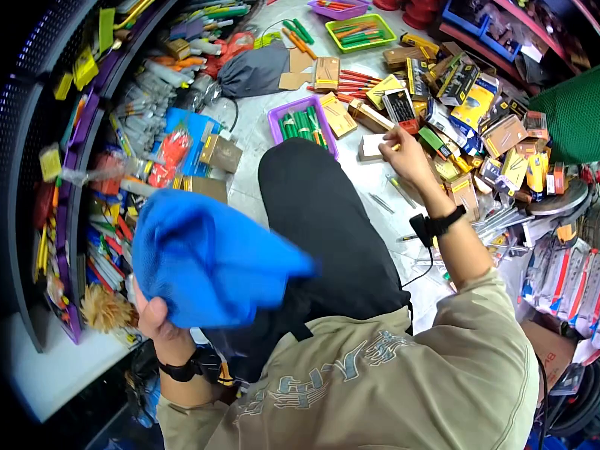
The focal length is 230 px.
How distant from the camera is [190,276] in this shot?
17.0cm

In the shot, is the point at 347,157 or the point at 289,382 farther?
the point at 347,157

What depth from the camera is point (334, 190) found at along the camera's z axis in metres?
0.350

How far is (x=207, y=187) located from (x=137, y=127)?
0.379 metres

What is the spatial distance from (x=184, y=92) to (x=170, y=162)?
352mm

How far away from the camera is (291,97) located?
33.11 inches

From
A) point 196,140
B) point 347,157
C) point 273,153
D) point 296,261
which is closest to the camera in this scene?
point 296,261

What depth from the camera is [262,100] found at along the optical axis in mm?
854

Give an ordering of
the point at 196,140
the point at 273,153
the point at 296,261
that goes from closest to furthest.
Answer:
the point at 296,261 → the point at 273,153 → the point at 196,140

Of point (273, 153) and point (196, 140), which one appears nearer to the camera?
point (273, 153)

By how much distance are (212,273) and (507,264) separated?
1.221m

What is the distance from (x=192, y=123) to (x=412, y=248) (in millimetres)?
971

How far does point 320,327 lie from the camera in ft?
1.242

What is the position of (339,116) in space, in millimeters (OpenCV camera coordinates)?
(138, -403, 785)

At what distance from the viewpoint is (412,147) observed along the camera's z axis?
0.369 meters

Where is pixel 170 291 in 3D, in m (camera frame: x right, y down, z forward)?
(-0.118, 0.058, 0.177)

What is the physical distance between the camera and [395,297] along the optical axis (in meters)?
0.374

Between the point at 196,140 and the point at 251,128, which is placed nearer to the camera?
the point at 196,140

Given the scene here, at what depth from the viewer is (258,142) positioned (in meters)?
0.871

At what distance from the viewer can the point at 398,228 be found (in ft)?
2.701

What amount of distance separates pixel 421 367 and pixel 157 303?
0.911 feet

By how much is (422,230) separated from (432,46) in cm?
90.8

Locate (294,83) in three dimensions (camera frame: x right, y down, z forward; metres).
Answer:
(-0.043, -0.575, 0.823)
